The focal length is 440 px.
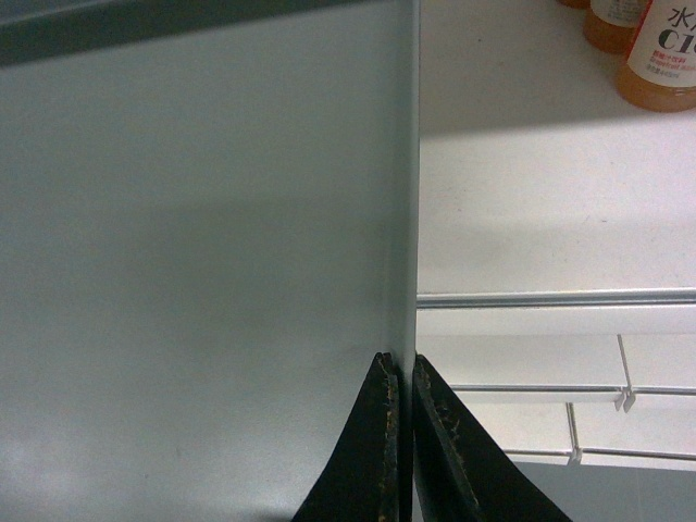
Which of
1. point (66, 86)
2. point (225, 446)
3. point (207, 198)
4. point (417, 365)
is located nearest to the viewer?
point (417, 365)

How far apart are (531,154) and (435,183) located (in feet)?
0.232

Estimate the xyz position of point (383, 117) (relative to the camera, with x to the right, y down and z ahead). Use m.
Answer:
(0.008, -0.046, 0.133)

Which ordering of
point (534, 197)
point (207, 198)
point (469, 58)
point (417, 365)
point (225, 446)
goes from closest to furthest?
point (417, 365)
point (225, 446)
point (207, 198)
point (534, 197)
point (469, 58)

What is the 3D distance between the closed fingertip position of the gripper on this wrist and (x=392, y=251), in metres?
0.029

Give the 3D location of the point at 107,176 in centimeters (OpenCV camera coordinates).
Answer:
(-8.9, -3.3, 15.4)

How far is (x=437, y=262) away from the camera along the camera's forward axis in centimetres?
28.5

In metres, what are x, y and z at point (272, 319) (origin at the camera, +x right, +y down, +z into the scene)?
(-0.023, 0.014, 0.122)

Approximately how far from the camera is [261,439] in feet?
0.368

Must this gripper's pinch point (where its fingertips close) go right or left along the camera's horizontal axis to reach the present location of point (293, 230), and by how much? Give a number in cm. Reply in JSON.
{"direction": "left", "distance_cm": 2.8}

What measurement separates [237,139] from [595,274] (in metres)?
0.222

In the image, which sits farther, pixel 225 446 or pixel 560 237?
pixel 560 237

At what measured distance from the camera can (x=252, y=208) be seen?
0.135 metres

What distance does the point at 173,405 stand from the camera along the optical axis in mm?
121

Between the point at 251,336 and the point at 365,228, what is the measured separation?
4.4cm

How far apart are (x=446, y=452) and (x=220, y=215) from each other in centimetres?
10.0

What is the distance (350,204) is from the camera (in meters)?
0.127

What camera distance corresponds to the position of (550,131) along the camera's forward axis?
1.039 feet

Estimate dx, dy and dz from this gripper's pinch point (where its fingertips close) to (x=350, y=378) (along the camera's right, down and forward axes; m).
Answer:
(-0.010, 0.005, 0.010)

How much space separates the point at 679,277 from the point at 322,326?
0.782 feet

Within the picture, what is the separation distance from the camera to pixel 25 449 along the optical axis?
0.128 m

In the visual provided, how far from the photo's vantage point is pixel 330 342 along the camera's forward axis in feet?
0.378

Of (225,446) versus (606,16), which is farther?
(606,16)

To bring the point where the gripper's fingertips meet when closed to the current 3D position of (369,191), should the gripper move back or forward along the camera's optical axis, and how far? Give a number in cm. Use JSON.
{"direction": "forward", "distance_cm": 2.6}

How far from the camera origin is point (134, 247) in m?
0.141

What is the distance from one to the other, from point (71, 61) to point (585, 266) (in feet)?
0.931

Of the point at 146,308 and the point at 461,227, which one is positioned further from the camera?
the point at 461,227
